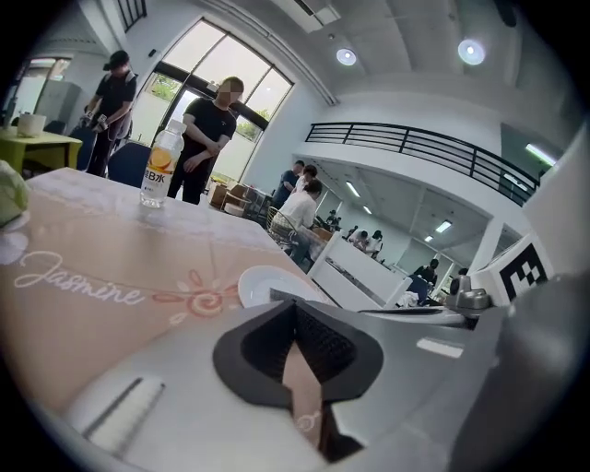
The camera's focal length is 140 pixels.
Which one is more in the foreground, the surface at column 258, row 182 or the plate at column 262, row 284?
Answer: The plate at column 262, row 284.
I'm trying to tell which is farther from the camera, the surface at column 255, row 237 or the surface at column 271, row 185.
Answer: The surface at column 271, row 185.
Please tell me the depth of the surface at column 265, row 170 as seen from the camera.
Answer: 3.9 m.
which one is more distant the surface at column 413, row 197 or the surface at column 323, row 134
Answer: The surface at column 323, row 134.
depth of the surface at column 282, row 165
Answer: 4.1 m.
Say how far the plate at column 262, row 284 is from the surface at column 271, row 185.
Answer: 4.4 m.
